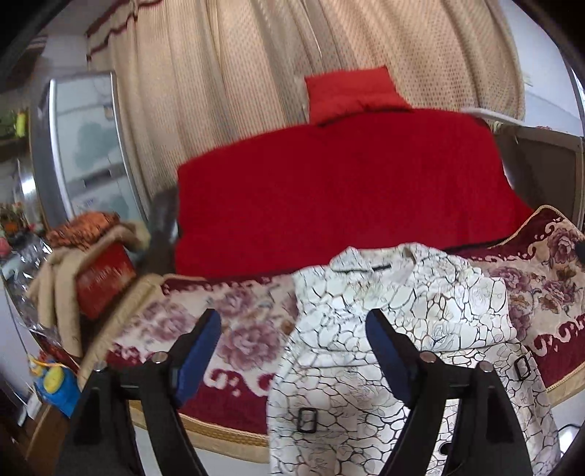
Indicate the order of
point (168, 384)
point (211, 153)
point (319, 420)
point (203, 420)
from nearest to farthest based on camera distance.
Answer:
point (168, 384) < point (319, 420) < point (203, 420) < point (211, 153)

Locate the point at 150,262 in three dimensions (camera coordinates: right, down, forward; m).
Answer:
(-0.594, 0.047, 0.812)

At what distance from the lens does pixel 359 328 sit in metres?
0.358

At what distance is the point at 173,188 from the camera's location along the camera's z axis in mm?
1062

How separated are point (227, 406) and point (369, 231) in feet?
1.834

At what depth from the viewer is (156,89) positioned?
0.837 metres

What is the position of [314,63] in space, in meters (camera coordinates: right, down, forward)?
(0.106, -0.867, 0.764)

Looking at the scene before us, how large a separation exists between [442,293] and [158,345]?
0.621m

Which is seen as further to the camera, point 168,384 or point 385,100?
point 385,100

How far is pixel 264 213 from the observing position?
739 millimetres

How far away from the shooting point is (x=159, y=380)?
0.206 ft

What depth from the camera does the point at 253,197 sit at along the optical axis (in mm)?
762

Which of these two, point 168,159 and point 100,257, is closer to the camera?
point 100,257

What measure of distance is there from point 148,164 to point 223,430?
54.22 inches

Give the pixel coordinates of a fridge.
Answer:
(84, 146)

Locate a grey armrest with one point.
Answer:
(541, 172)

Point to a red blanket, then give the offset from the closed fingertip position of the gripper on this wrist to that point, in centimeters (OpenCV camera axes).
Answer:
[340, 190], offset (15.3, -22.3, 53.3)

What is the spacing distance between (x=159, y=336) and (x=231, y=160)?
677mm

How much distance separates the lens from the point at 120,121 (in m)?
0.838

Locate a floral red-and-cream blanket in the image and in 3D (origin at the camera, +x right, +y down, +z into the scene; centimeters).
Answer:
[237,329], at (-11.7, 17.0, 45.5)

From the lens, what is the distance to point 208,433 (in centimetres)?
27.2
